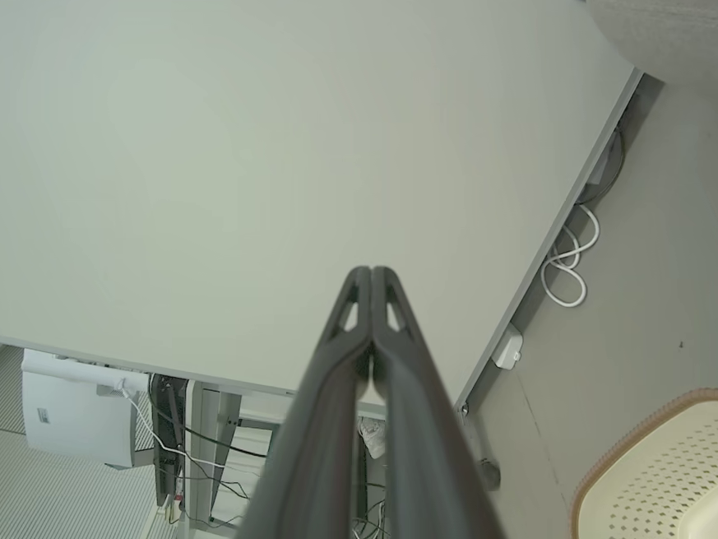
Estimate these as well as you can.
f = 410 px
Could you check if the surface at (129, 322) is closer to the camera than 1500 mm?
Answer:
yes
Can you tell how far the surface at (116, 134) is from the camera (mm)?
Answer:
664
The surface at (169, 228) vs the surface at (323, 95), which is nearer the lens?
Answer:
surface at (323, 95)
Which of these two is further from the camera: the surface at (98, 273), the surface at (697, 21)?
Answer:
surface at (98, 273)
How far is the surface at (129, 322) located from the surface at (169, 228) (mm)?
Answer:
269
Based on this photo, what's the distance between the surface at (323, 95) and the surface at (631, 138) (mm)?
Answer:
555
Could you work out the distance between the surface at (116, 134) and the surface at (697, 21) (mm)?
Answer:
754
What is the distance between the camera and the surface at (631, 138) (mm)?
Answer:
692
